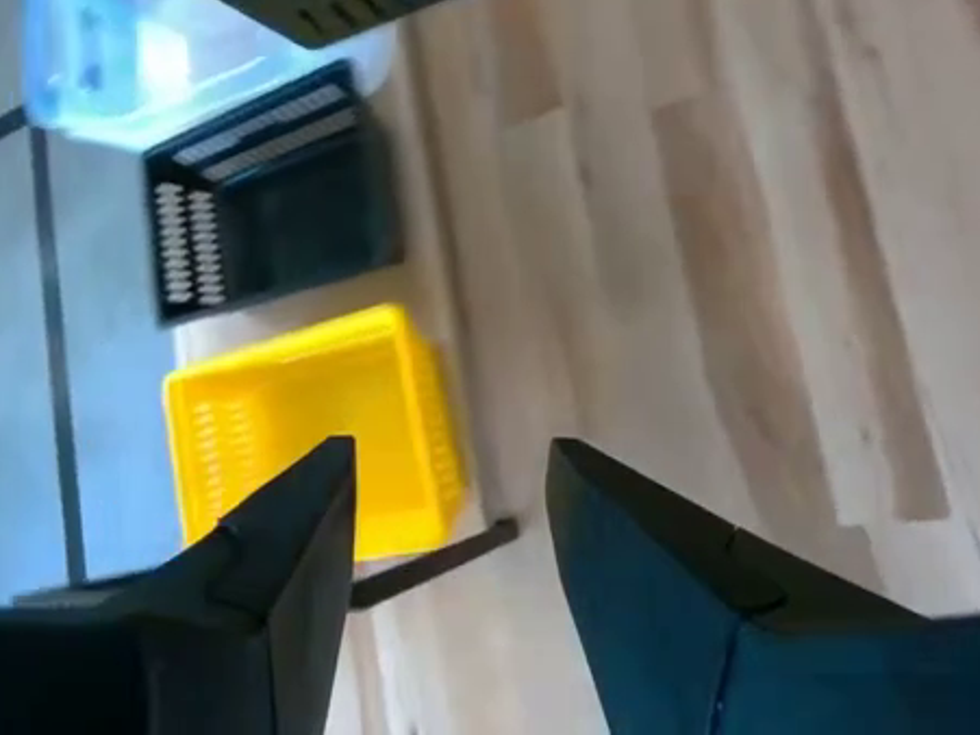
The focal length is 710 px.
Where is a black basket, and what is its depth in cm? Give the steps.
Location: (272, 209)
Edges: (152, 222), (387, 158)
Span in the image = √((387 - 152)² + (222 - 158)²) = 244 px
Actual span ≈ 15.7 cm
Distance from the camera = focal length · actual span / span in the image = 710 · 15.7 / 244 = 45.7 cm
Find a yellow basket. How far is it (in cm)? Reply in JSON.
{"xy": [335, 379], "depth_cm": 44.0}
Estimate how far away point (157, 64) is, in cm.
48.9
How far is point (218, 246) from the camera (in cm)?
48.4
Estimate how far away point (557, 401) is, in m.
0.401
